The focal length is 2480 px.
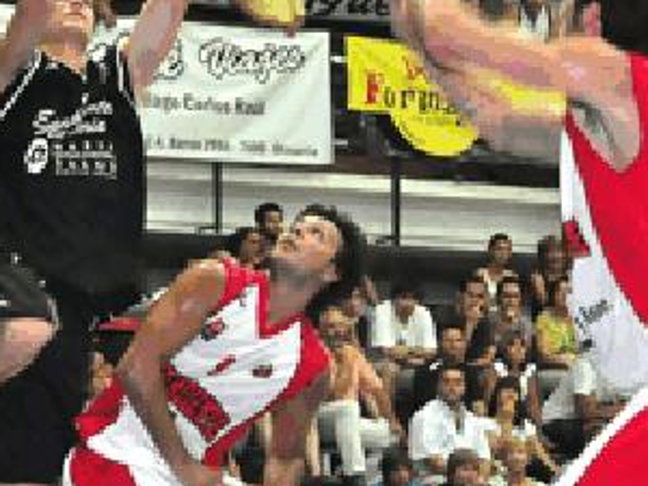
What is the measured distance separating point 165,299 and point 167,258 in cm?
1312

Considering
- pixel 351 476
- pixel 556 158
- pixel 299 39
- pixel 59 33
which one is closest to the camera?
pixel 556 158

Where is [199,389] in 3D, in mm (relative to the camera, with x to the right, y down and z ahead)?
(-410, 485, 8179)

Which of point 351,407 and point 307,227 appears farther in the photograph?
point 351,407

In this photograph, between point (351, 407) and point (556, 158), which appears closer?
point (556, 158)

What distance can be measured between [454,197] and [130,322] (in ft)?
16.9

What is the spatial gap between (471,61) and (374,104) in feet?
48.0

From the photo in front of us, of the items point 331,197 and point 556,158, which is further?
point 331,197

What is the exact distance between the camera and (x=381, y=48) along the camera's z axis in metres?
20.1

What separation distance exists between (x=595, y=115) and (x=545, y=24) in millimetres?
16011

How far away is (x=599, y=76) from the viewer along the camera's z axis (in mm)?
5546

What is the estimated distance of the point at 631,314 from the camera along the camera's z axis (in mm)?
5774

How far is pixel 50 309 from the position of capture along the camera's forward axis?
25.0 feet

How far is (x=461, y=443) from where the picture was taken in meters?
16.4

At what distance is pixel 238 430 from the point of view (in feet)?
27.3

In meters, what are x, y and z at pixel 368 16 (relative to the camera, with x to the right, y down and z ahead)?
(0.40, -2.05, 22.42)

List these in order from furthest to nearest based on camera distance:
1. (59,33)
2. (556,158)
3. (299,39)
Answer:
(299,39)
(59,33)
(556,158)

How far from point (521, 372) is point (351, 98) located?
3226 mm

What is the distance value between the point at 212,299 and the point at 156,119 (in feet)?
36.7

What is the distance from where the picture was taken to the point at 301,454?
8217mm

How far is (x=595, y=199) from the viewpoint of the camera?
5698mm

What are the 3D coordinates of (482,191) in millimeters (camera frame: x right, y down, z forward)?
(1319, -430, 20628)

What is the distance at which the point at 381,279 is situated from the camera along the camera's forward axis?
21.2m
